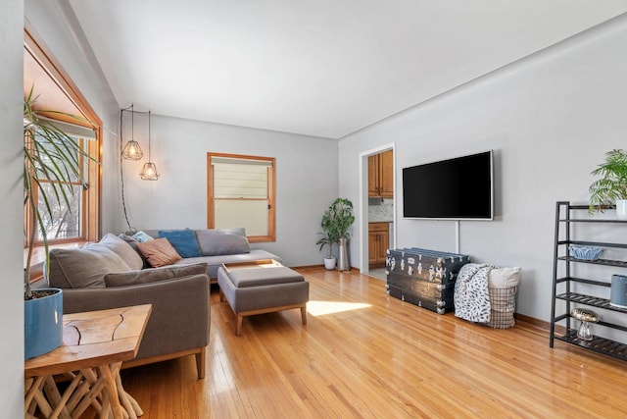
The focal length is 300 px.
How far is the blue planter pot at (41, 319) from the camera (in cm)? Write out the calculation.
Endpoints: (43, 288), (43, 355)
Real size ≈ 23.6 cm
Size in the image = 355 - 288 = 67 px
Depth = focal length × real size / size in the image = 300 × 23.6 / 67 = 105.7 cm
